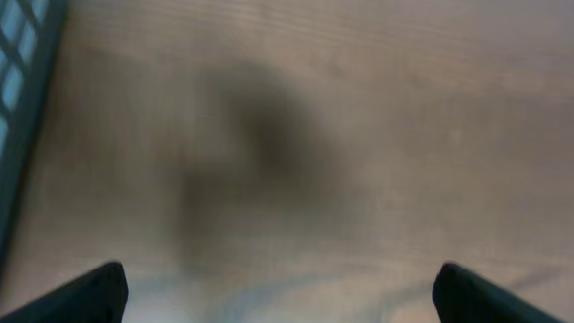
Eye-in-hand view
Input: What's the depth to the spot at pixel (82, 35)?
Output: The depth is 0.287 meters.
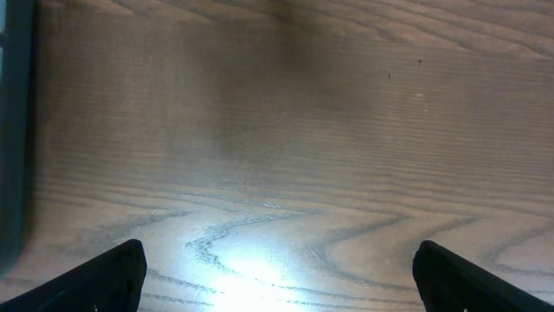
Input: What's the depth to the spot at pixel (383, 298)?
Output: The depth is 0.292 meters.
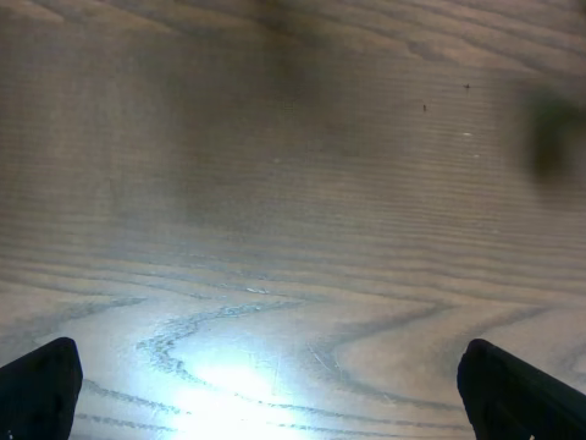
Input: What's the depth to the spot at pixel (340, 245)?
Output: The depth is 0.288 meters.
